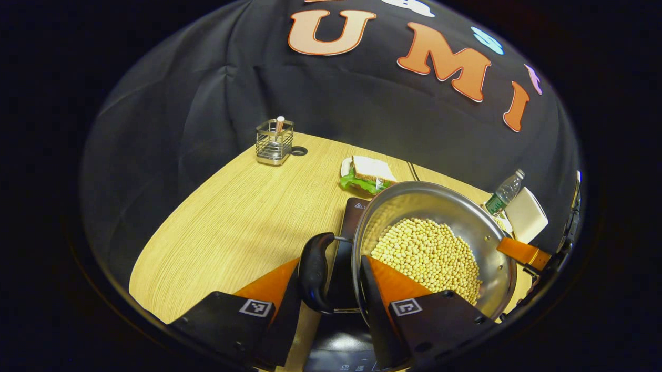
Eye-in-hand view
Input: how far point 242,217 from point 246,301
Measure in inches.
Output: Approximately 11.3 in.
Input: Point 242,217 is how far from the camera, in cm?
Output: Close to 31.2 cm.
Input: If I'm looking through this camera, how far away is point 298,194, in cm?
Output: The depth is 39.9 cm.
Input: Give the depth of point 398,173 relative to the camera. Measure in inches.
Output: Point 398,173 sits about 21.3 in away.
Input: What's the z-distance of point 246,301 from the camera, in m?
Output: Roughly 0.061 m from the viewpoint.
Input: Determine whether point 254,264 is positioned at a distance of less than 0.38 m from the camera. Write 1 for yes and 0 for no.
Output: 1
